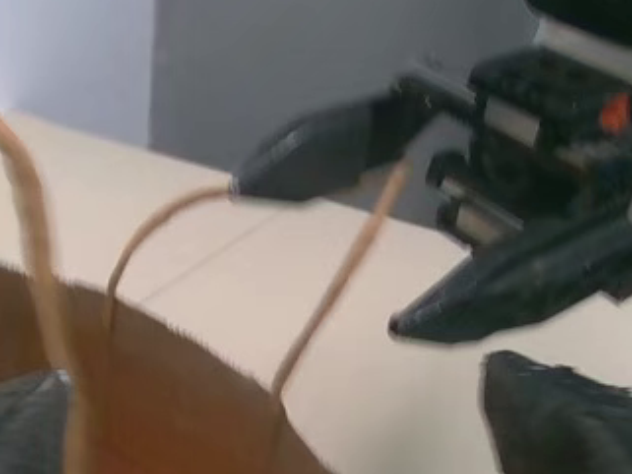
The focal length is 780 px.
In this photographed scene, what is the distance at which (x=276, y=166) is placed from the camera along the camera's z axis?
0.22 m

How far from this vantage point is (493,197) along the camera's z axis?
0.25m

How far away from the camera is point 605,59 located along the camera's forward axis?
0.24 meters

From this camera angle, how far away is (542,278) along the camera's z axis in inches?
7.56

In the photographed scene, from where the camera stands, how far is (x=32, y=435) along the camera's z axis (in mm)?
79

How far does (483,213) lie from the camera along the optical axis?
25.6 cm

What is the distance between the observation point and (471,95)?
0.25m

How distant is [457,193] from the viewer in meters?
0.27

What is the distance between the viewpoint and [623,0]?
0.22 m
